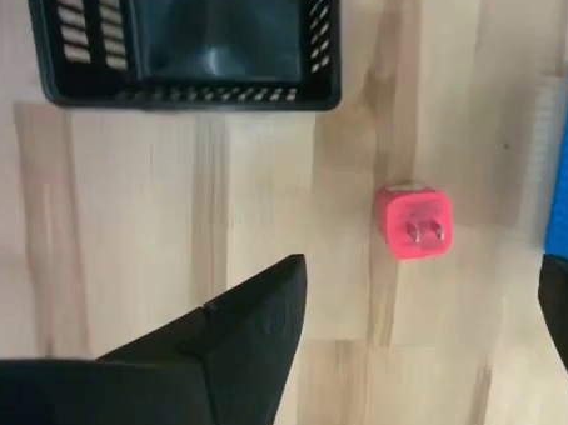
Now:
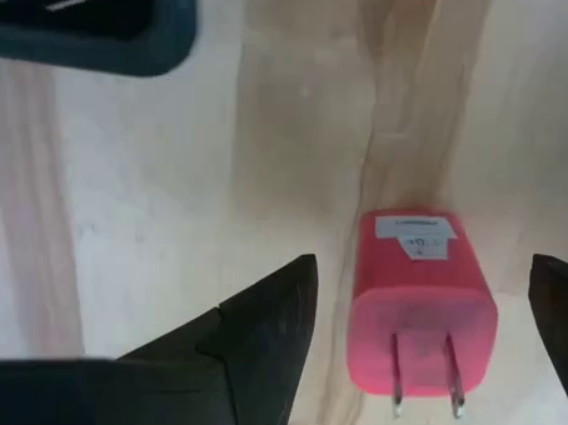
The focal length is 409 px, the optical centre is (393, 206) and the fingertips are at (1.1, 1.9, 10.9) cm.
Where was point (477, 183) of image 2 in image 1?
[430, 162]
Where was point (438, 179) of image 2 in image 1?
[412, 163]
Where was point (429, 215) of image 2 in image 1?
[410, 184]
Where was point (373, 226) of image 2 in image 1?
[387, 187]
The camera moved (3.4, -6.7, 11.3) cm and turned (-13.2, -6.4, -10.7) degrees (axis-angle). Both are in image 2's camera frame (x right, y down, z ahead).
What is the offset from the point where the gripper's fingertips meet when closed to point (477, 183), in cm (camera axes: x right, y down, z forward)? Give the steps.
In image 1: (430, 162)
Lens distortion: small
Corrected for the turn = (430, 162) rotated by (13.2, 6.4, 10.7) degrees = (497, 74)
Disparity in y = 74 − 183 = -109 px
Pixels from centre = 74 − 206 = -132 px
Depth = (focal length × move down − pixels from centre × move ahead) ÷ disparity = (409 × (-6.7) − (-132) × 11.3) ÷ (-109) = (-2740.3 − (-1491.6)) ÷ (-109) = -1248.7 ÷ (-109) = 11.5 cm
Right of the camera = (x − centre x) × depth ÷ focal length = (477 − 393) × 11.5 ÷ 409 = 2.4 cm
Down from the camera = (y − centre y) × depth ÷ focal length = (183 − 206) × 11.5 ÷ 409 = -0.6 cm
Offset = (right, down, depth) − fingertips = (2.4, -0.6, 11.5) − (1.1, 1.9, 10.9) = (1.3, -2.5, 0.6) cm
Between the fingers? no
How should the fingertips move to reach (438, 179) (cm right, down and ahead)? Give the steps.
In image 1: (412, 163)
Lens distortion: small
Corrected for the turn = (412, 163) rotated by (13.2, 6.4, 10.7) degrees = (478, 72)
Disparity in y = 72 − 179 = -107 px
Pixels from centre = 72 − 206 = -134 px
Depth = (focal length × move down − pixels from centre × move ahead) ÷ disparity = (409 × (-6.7) − (-134) × 11.3) ÷ (-107) = (-2740.3 − (-1514.2)) ÷ (-107) = -1226.1 ÷ (-107) = 11.5 cm
Right of the camera = (x − centre x) × depth ÷ focal length = (438 − 393) × 11.5 ÷ 409 = 1.3 cm
Down from the camera = (y − centre y) × depth ÷ focal length = (179 − 206) × 11.5 ÷ 409 = -0.8 cm
Offset = (right, down, depth) − fingertips = (1.3, -0.8, 11.5) − (1.1, 1.9, 10.9) = (0.2, -2.7, 0.6) cm
Between the fingers? no
